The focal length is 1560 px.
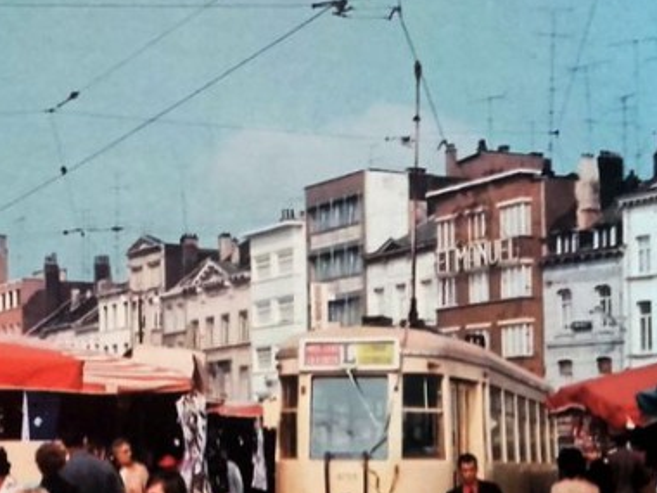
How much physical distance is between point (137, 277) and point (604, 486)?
54221mm

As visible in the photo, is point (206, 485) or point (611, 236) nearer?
point (206, 485)

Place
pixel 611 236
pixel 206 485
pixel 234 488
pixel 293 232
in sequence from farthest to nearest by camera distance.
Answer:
pixel 293 232 > pixel 611 236 > pixel 234 488 > pixel 206 485

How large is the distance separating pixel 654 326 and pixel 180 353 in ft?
122

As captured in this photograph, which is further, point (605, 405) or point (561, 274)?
point (561, 274)

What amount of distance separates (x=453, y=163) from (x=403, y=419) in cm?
4668

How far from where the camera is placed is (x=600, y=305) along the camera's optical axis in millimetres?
54971

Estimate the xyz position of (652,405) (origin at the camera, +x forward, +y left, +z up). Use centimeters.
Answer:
(1111, -231, -114)

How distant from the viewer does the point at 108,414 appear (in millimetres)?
16747

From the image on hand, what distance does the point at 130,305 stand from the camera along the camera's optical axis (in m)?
67.9

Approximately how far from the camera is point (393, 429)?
16174 millimetres

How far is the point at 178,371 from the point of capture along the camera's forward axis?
1520 centimetres

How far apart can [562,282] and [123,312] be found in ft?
68.5

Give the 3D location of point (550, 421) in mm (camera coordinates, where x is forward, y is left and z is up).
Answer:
(23599, -3371, -2648)

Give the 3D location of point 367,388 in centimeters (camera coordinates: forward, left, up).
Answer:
(1639, -41, -149)

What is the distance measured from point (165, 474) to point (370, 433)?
7.74 meters

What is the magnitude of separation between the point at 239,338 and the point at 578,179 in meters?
16.7

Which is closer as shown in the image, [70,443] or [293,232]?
[70,443]

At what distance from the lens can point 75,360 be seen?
1110cm

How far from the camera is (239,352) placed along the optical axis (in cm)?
6670

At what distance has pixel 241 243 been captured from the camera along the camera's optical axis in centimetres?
7056

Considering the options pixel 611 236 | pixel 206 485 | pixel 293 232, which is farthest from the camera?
pixel 293 232

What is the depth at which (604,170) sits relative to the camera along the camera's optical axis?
57.3m
